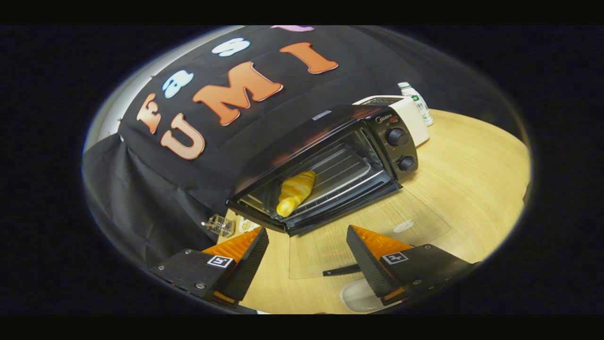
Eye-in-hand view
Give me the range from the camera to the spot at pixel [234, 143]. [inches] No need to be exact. 32 inches.
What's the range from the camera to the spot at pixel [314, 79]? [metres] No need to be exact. 0.63 metres.
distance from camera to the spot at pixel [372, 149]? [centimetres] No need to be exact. 24 centimetres.
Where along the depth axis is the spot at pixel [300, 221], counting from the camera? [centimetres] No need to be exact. 34 centimetres.
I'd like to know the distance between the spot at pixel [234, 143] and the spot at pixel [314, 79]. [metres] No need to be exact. 0.59 metres.
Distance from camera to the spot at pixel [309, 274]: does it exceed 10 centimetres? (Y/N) Y.
